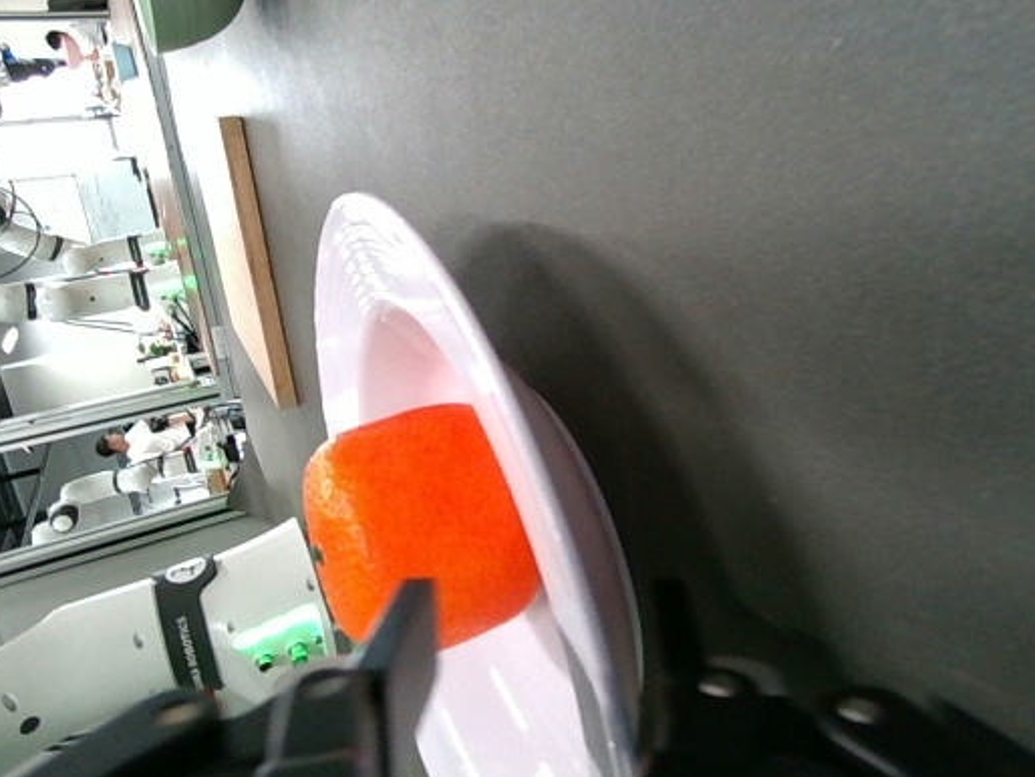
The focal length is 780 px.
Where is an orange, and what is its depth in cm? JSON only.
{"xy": [417, 520], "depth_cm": 18.7}
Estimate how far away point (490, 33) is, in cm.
18.5
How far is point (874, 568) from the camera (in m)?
0.114
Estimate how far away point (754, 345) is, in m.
0.127
